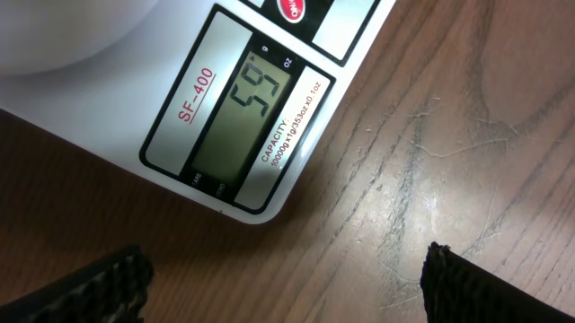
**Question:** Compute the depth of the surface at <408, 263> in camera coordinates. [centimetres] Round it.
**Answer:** 16

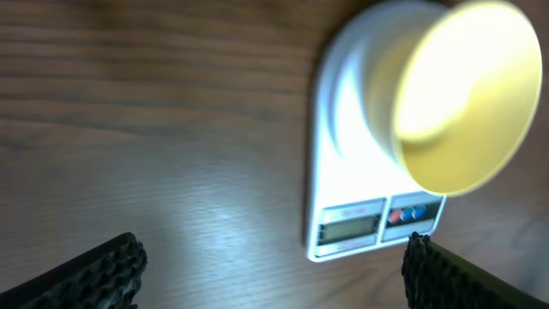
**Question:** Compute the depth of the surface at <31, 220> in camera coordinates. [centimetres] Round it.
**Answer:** 19

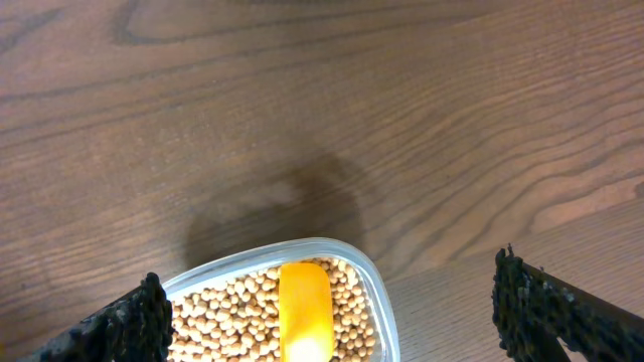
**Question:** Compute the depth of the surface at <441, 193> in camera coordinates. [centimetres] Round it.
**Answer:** 28

